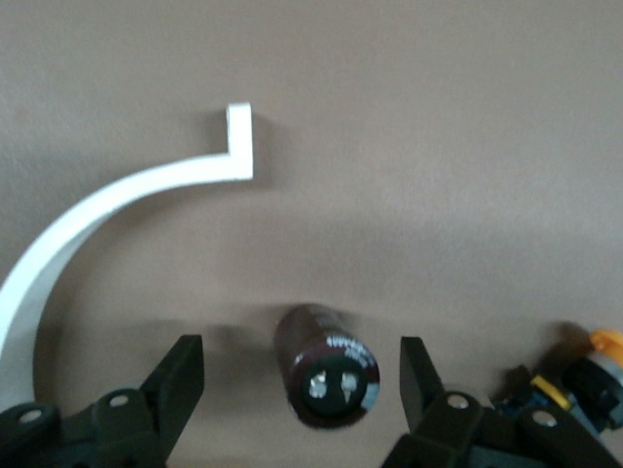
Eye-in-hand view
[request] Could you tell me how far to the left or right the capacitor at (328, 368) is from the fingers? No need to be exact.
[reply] right: 0.01 m
